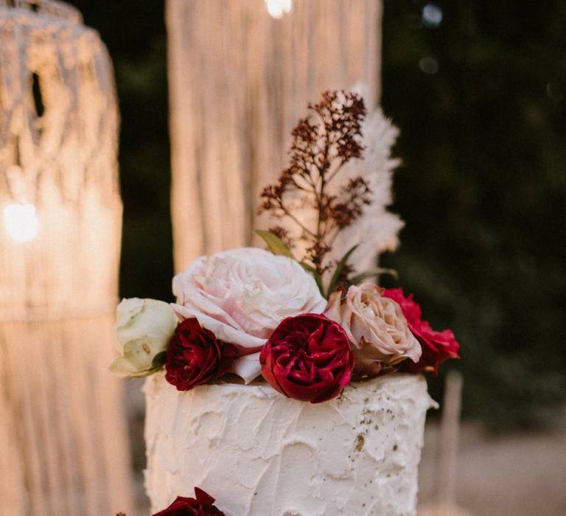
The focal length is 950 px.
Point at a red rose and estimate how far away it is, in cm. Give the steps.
Pixel: (307, 358)
Opposite edges: (261, 350), (353, 365)
Size in pixels = √((353 − 261)² + (365 − 350)²) = 93 px
True size ≈ 5.0 cm
Depth = focal length × true size / size in pixels = 950 × 5.0 / 93 = 51.1 cm
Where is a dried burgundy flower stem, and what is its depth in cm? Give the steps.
Pixel: (318, 171)
Opposite edges: (304, 258), (340, 91)
Size in pixels = √((340 − 304)² + (258 − 91)²) = 171 px
True size ≈ 10.7 cm
Depth = focal length × true size / size in pixels = 950 × 10.7 / 171 = 59.4 cm
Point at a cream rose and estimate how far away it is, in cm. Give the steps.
Pixel: (245, 298)
Opposite edges: (177, 298), (324, 299)
Size in pixels = √((324 − 177)² + (299 − 298)²) = 147 px
True size ≈ 8.3 cm
Depth = focal length × true size / size in pixels = 950 × 8.3 / 147 = 53.6 cm
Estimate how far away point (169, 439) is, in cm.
56.6
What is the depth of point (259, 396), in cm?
53.3
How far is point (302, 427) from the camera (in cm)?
53.2
